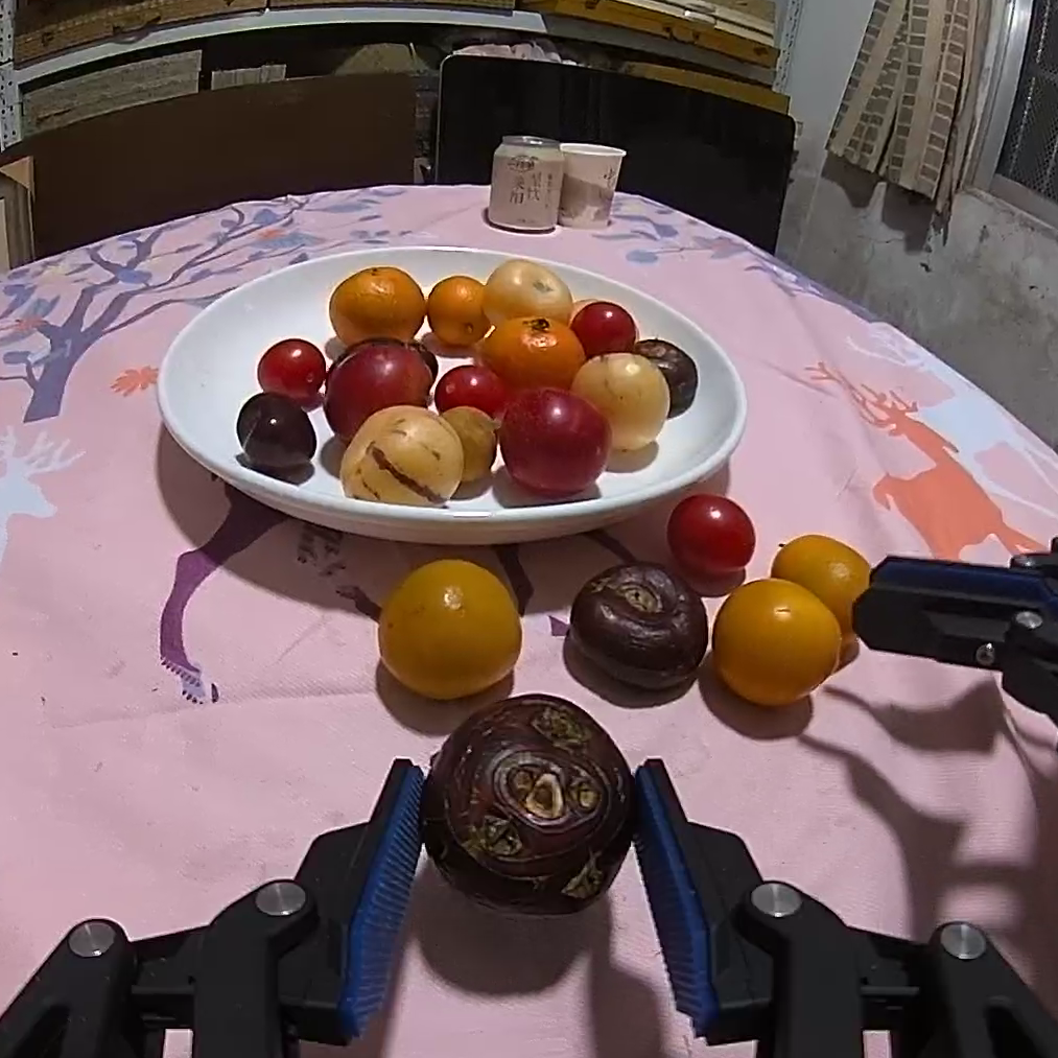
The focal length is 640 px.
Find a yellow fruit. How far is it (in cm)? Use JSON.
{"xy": [450, 632], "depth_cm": 15.9}
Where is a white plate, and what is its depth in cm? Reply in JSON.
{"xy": [207, 377], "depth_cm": 24.2}
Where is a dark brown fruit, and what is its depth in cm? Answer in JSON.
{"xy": [525, 816], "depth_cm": 10.4}
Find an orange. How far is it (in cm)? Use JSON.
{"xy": [380, 302], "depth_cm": 26.8}
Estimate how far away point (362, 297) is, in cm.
26.6
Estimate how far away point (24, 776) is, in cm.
13.7
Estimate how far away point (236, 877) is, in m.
0.135
